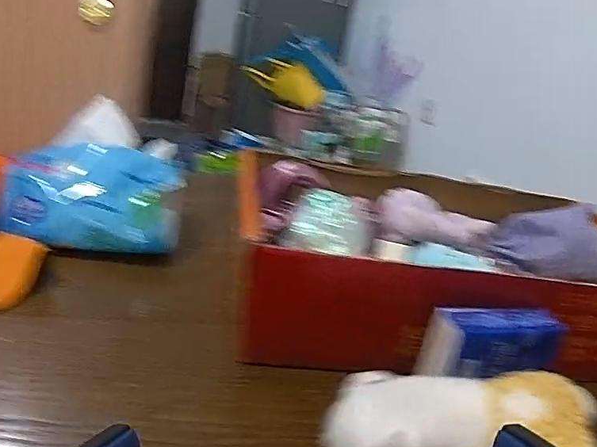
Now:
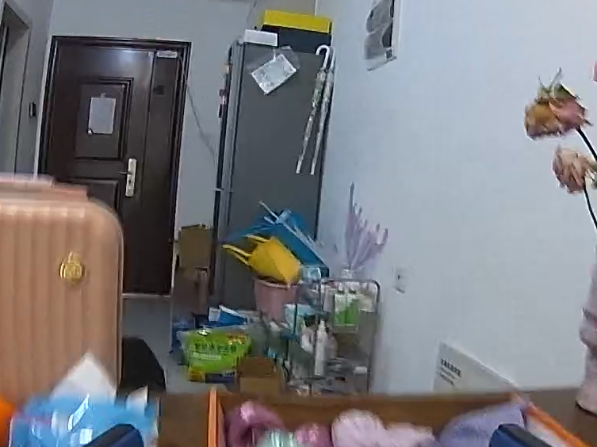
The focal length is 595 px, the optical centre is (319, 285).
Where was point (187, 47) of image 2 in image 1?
out of view
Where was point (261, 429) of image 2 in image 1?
[302, 187]
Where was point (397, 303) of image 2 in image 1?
[423, 136]
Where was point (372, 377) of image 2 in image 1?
hidden
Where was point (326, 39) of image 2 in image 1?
out of view
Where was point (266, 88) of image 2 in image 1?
out of view
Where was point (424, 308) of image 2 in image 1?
[452, 142]
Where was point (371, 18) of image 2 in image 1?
out of view
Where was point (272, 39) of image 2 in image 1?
out of view
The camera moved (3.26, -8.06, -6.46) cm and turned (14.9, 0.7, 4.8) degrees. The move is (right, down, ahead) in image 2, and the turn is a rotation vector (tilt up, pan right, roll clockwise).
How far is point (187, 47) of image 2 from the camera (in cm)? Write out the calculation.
In image 1: out of view, so can't triangulate
Estimated depth ≈ 449.8 cm
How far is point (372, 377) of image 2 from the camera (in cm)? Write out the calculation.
In image 1: hidden, so can't triangulate
Estimated depth ≈ 232.4 cm
